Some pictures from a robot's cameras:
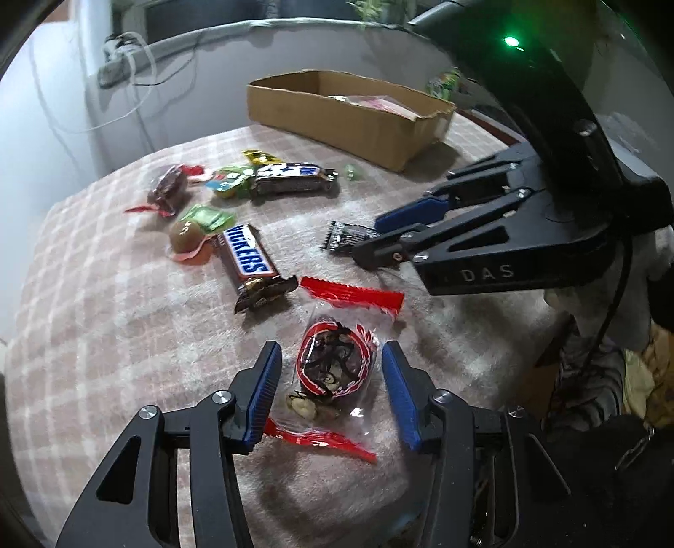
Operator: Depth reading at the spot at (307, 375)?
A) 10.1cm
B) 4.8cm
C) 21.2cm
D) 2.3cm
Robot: A
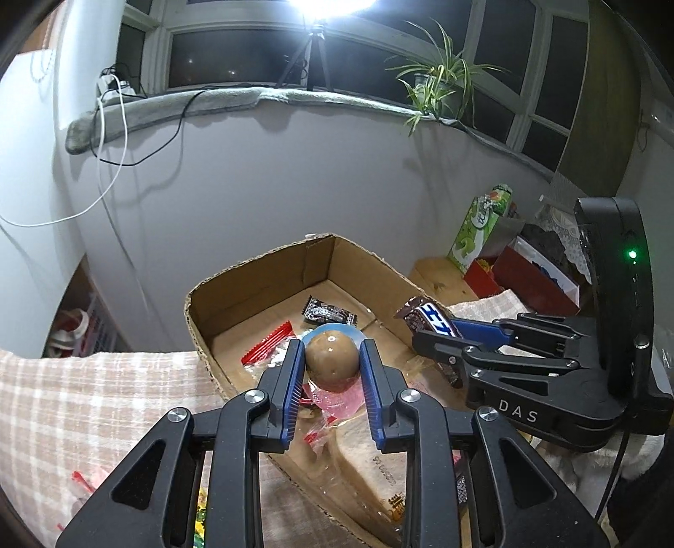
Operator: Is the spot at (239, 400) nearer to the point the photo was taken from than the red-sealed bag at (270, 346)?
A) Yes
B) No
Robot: A
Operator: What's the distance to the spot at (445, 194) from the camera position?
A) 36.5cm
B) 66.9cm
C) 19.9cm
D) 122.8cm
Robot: B
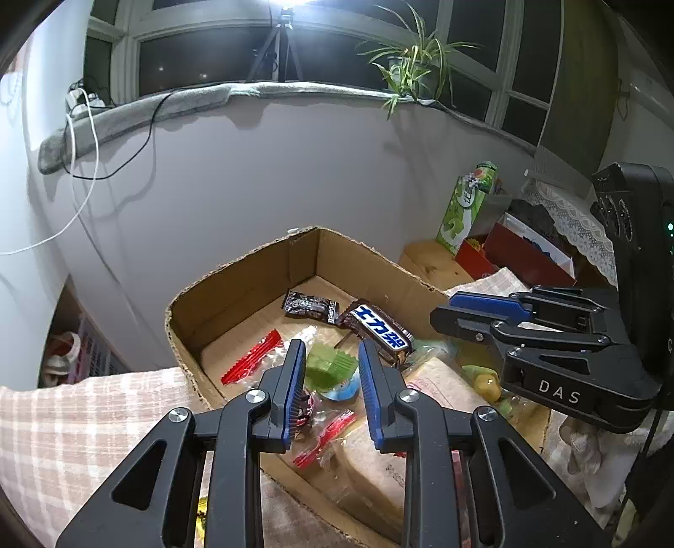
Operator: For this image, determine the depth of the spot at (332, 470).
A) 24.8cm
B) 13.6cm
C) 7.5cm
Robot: B
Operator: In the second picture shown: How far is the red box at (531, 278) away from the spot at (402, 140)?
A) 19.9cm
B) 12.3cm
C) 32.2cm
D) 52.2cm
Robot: D
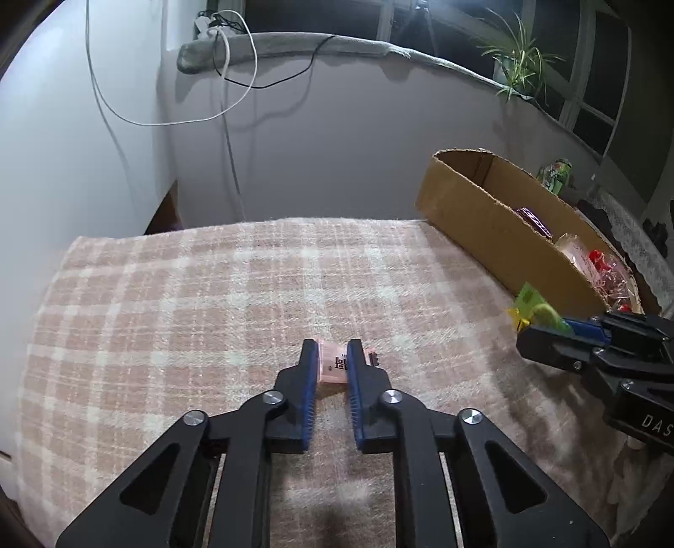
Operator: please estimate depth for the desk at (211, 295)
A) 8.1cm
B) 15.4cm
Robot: B
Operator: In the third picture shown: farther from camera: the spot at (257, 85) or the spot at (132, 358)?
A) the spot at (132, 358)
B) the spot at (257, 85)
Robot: A
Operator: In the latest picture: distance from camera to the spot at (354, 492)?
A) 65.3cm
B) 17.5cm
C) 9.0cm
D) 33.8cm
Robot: C
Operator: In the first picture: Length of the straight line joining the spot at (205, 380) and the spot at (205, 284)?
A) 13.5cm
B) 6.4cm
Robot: B
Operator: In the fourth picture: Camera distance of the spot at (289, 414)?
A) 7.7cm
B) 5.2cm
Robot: A
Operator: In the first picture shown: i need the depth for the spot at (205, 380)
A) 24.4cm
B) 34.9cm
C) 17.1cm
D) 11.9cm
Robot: D
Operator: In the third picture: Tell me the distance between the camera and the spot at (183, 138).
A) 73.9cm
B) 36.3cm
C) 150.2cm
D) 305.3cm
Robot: B
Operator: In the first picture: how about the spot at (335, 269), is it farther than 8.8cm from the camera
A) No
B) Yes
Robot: B
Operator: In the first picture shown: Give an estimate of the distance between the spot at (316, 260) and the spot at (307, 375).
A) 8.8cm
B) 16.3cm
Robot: A
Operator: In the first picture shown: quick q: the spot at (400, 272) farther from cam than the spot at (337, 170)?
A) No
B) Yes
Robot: A
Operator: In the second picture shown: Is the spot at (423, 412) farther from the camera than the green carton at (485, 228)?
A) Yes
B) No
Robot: B
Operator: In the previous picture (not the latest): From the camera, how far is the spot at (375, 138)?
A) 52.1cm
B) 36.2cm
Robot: A
